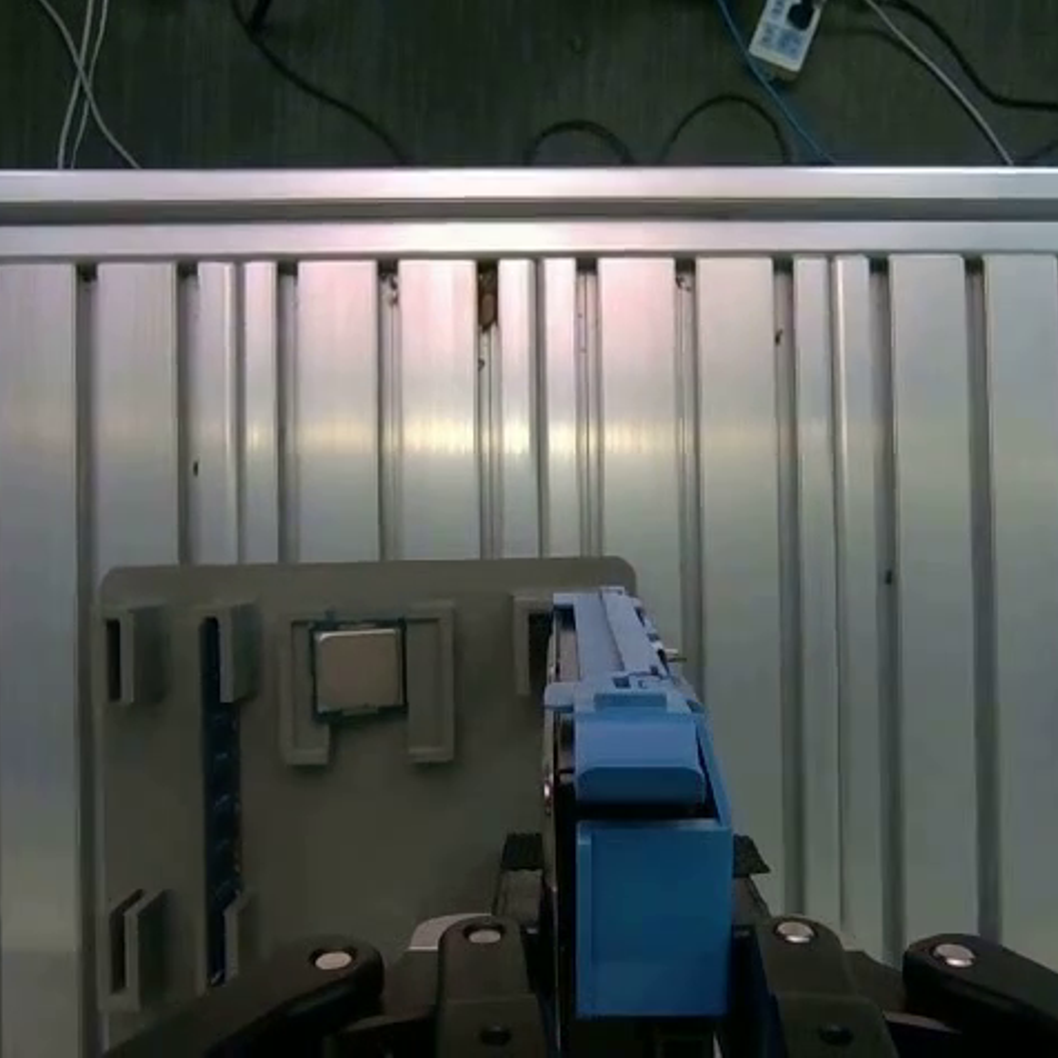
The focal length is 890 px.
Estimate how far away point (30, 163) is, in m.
1.18
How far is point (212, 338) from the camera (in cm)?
35.1
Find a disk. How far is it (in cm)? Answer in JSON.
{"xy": [627, 816], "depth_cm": 11.7}
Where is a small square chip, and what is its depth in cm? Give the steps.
Location: (361, 670)
Edge pixels: (314, 669), (403, 669)
Apparent size = 403 - 314 = 89 px
Physical size: about 3.3 cm
Distance = focal length * physical size / apparent size = 890 * 3.3 / 89 = 33.0 cm
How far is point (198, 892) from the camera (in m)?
0.32
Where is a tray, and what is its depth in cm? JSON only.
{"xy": [374, 883], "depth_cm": 34.0}
